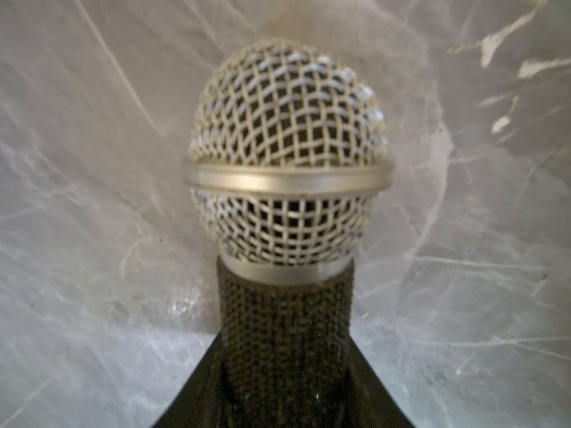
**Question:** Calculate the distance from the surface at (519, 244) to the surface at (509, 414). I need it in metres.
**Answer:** approximately 0.091 metres

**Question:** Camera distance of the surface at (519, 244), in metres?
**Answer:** approximately 0.110 metres

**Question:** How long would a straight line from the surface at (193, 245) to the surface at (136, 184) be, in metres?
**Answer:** approximately 0.029 metres

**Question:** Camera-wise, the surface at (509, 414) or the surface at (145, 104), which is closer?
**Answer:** the surface at (145, 104)

